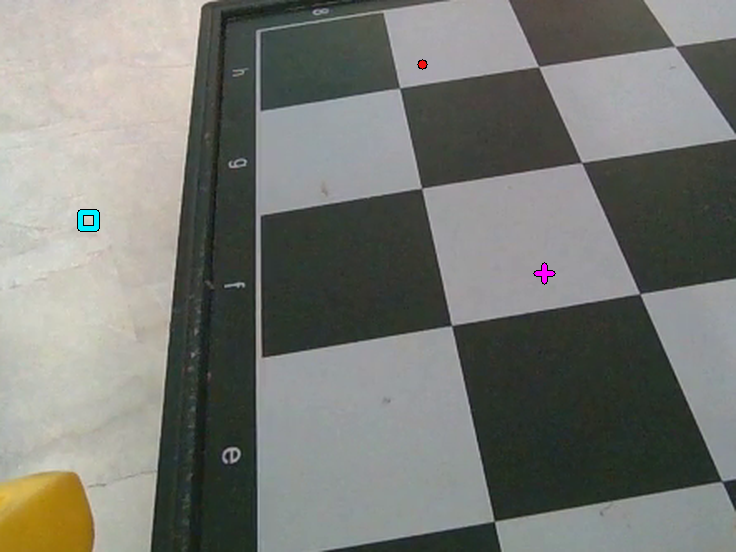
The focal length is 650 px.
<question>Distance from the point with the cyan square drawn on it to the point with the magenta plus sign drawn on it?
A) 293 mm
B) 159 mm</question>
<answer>B</answer>
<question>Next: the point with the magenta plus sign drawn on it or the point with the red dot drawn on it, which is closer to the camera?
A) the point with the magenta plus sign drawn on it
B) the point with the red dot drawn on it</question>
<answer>A</answer>
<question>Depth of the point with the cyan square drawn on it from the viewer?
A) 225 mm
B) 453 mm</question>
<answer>A</answer>
